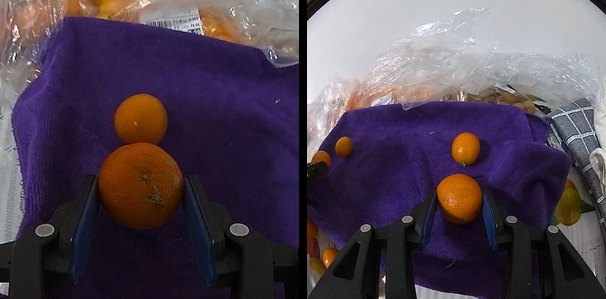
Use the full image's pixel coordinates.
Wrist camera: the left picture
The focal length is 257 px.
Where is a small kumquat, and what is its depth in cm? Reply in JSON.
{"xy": [140, 117], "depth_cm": 15.1}
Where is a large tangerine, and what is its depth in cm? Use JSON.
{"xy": [140, 184], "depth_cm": 10.4}
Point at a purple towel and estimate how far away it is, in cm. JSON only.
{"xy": [229, 94], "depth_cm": 22.0}
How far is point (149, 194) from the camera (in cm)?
10.3
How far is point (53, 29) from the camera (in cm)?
17.8
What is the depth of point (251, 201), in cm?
16.3
